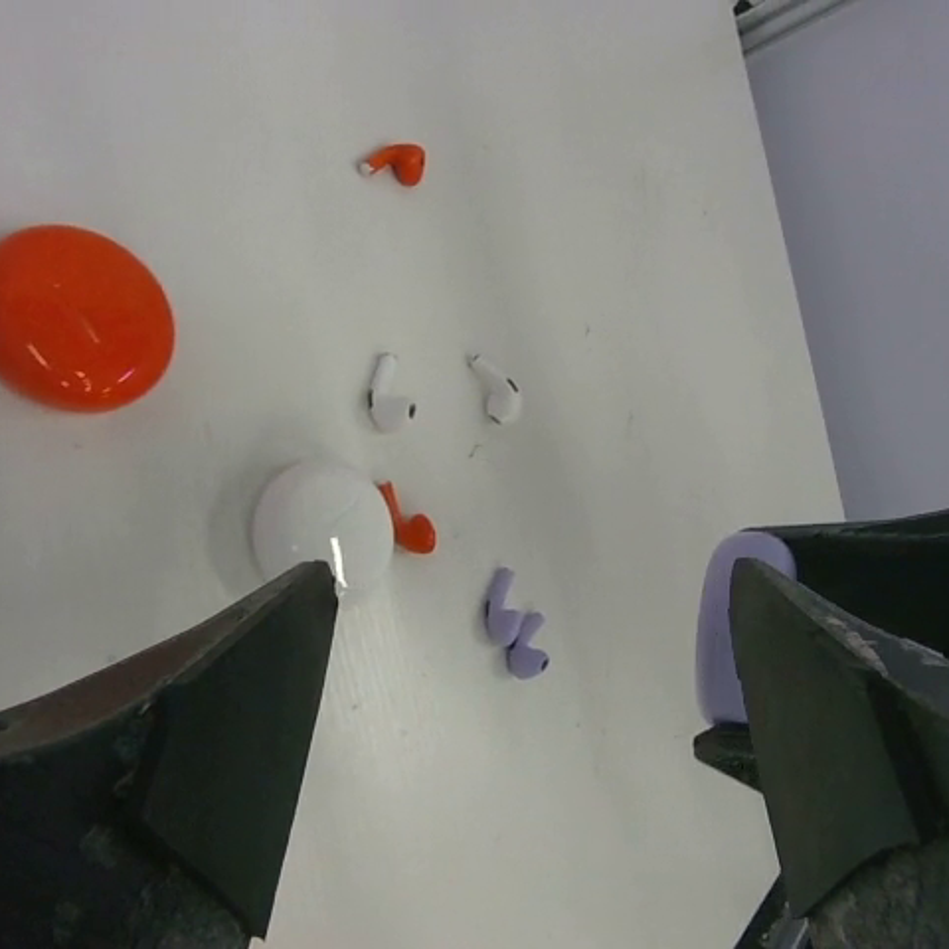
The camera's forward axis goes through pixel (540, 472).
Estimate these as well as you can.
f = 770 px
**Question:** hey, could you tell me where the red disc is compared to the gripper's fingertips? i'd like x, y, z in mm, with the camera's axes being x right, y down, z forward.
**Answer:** (-116, -58, 42)

